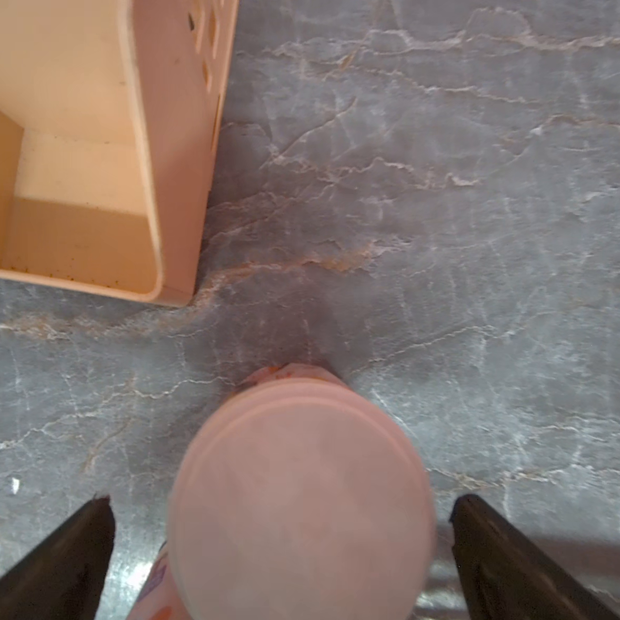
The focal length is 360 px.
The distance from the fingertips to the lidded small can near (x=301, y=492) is 0.6 in.
